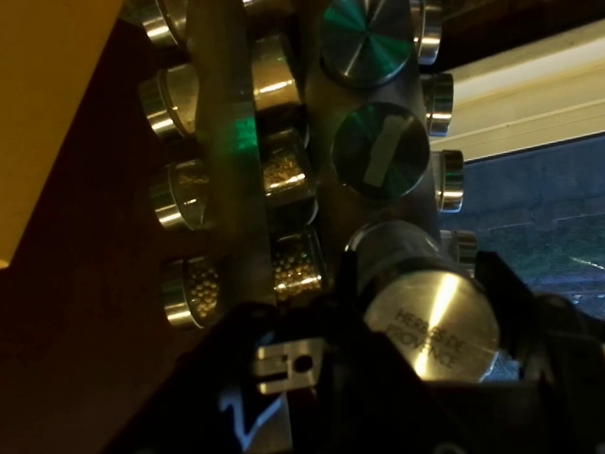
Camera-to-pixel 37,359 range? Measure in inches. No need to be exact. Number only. 13
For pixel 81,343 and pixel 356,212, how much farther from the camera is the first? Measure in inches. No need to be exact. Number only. 4
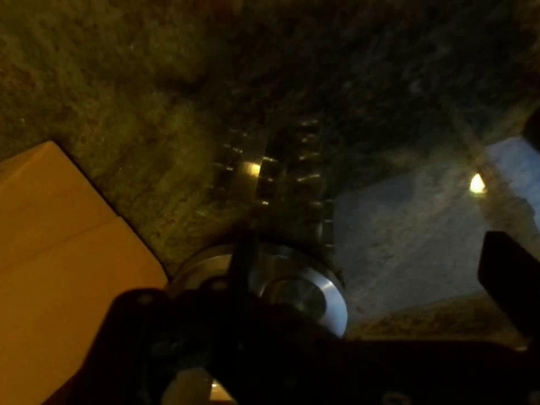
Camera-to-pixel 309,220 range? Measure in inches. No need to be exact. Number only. 16
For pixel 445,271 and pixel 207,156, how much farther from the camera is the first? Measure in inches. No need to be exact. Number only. 2
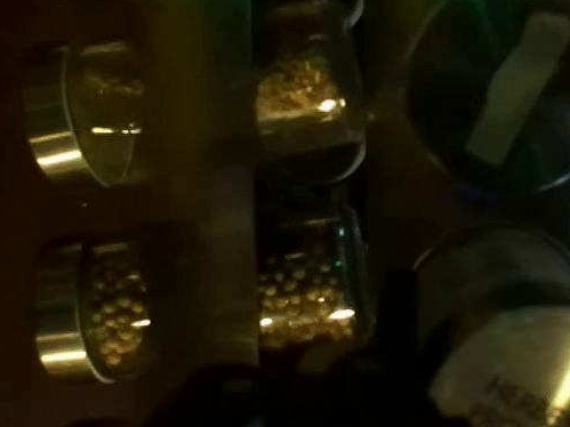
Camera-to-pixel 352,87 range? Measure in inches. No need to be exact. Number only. 9
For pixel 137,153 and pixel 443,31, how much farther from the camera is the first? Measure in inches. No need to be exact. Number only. 2
